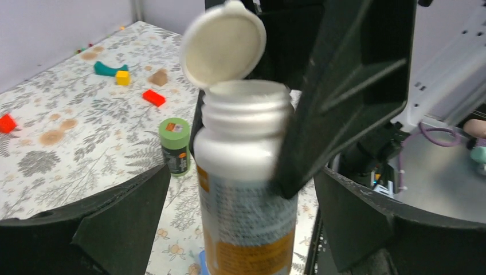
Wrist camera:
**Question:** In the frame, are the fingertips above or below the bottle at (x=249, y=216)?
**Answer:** The fingertips appear above the bottle at (x=249, y=216) in the frame.

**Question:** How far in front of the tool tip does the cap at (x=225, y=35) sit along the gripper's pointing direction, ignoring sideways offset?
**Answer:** 0.5 inches ahead.

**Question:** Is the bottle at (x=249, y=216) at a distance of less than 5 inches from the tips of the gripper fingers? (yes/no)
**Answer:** Yes

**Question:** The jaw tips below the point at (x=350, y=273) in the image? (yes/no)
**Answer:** No.

